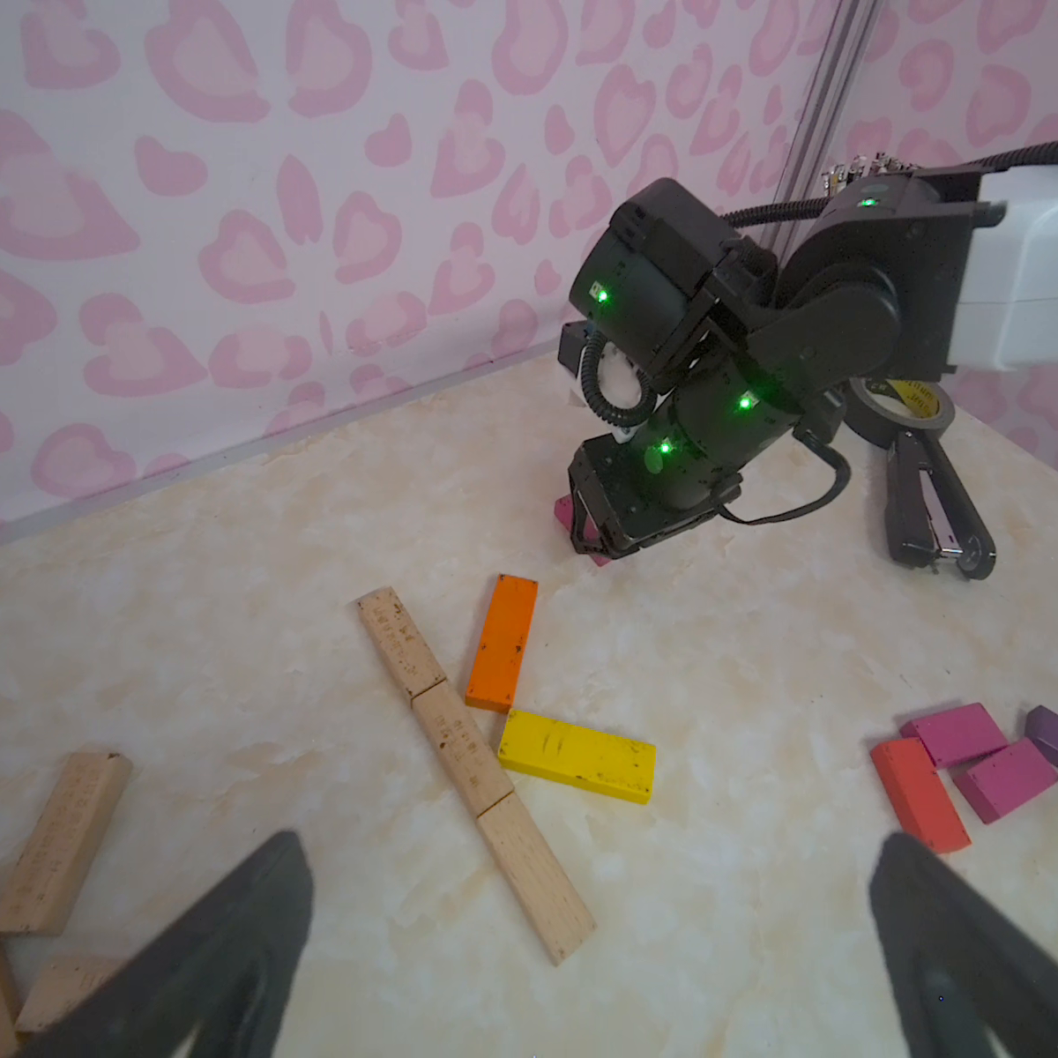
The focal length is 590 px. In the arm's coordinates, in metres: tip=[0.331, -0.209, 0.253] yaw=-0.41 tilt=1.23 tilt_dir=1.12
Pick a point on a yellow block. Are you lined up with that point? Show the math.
Yellow block: pixel (599, 762)
Going straight down, the gripper lands at: (520, 1030)
Gap right in the image ≈ 0.036 m
Gap up in the image ≈ 0.113 m
Image right, in the arm's axes = (cos(yaw), sin(yaw)) = (cos(-0.41), sin(-0.41)) = (0.917, -0.399)
Image up, in the arm's axes = (-sin(yaw), cos(yaw)) = (0.399, 0.917)
Move = gap right × image right + gap up × image up = 0.036 × (0.917, -0.399) + 0.113 × (0.399, 0.917) = (0.078, 0.089) m
New position = tip + move = (0.331, -0.209) + (0.078, 0.089) = (0.409, -0.120) m
Length of the move = √(0.078² + 0.089²) = 0.118 m
Lined up (within 0.02 m)? 0.118 ≥ 0.02, so no
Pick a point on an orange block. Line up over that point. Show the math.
Orange block: pixel (499, 659)
Going straight down, the gripper lands at: (520, 1030)
Gap right in the image ≈ -0.028 m
Gap up in the image ≈ 0.171 m
Image right, in the arm's axes = (cos(yaw), sin(yaw)) = (cos(-0.41), sin(-0.41)) = (0.917, -0.399)
Image up, in the arm's axes = (-sin(yaw), cos(yaw)) = (0.399, 0.917)
Move = gap right × image right + gap up × image up = -0.028 × (0.917, -0.399) + 0.171 × (0.399, 0.917) = (0.043, 0.168) m
New position = tip + move = (0.331, -0.209) + (0.043, 0.168) = (0.374, -0.041) m
Length of the move = √(0.043² + 0.168²) = 0.173 m
Lined up to begin with (within 0.02 m)? 0.173 ≥ 0.02, so no
